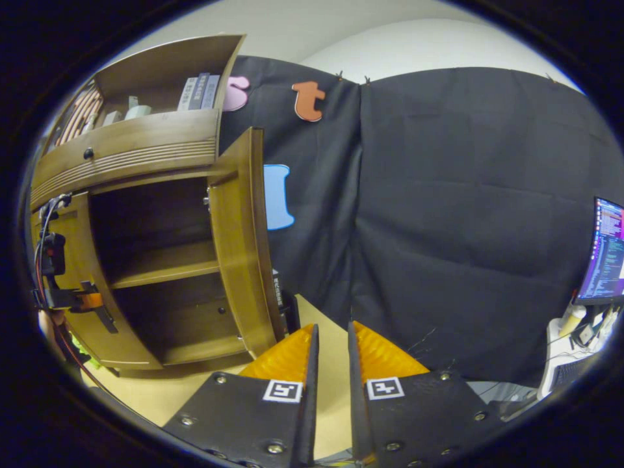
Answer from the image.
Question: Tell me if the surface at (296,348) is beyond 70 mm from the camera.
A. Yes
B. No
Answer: A.

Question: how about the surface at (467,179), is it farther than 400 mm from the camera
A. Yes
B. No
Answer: A.

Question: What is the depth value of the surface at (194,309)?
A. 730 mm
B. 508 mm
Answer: A.

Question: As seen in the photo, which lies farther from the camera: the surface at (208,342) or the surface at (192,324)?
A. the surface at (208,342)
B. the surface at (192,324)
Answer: B.

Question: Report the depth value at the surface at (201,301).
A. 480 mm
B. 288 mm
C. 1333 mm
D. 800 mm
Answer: D.

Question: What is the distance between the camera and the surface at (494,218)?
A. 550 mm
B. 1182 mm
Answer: A.

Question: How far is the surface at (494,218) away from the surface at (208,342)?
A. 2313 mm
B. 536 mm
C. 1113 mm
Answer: C.

